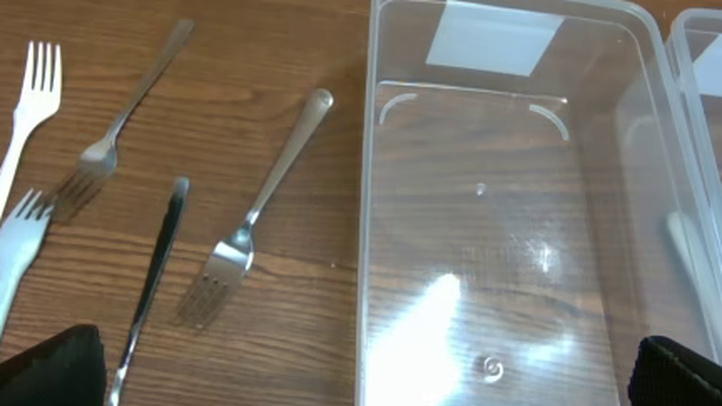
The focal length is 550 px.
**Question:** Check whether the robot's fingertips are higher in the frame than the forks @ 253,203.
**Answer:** no

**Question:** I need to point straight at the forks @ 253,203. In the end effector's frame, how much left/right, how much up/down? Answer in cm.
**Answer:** left: 7.9 cm, down: 11.2 cm

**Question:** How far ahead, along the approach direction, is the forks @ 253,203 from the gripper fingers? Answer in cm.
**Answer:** 24.2 cm

